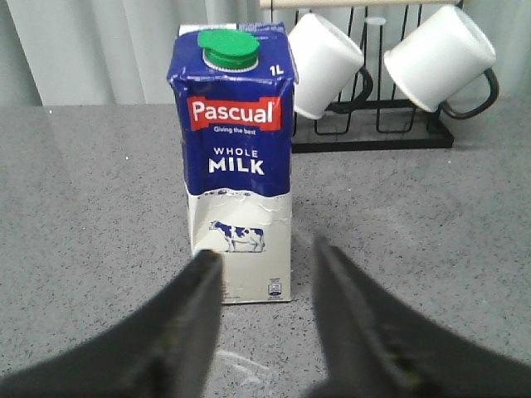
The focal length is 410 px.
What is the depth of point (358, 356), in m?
0.085
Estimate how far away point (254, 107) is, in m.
0.240
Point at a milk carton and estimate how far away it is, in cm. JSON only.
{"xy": [231, 76], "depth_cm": 23.4}
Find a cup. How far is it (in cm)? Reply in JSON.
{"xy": [446, 51], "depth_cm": 43.8}
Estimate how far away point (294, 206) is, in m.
0.444
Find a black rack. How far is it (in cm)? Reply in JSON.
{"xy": [386, 123], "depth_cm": 58.9}
